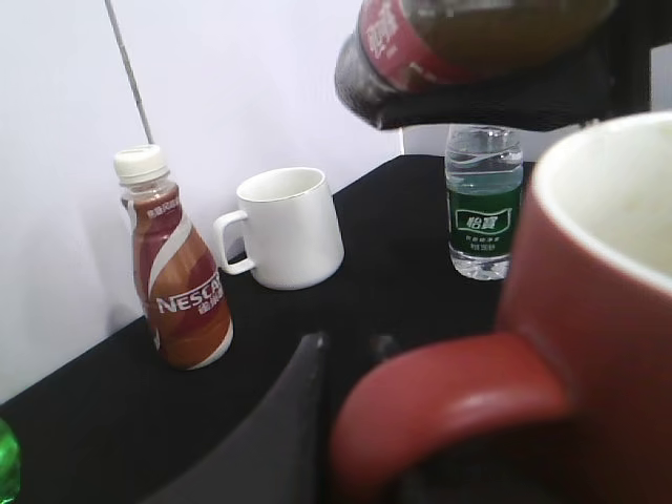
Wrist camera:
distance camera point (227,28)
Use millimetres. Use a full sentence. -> In this image, the depth of point (227,28) is roughly 488 mm.
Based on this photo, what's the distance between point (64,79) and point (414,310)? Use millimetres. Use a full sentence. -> The straight-line distance between point (64,79) and point (414,310) is 313 mm.
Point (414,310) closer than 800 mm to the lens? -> Yes.
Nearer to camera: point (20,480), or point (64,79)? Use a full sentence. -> When point (20,480) and point (64,79) are compared by distance to the camera, the closer is point (20,480).
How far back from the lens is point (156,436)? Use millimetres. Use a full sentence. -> The picture puts point (156,436) at a depth of 323 mm.
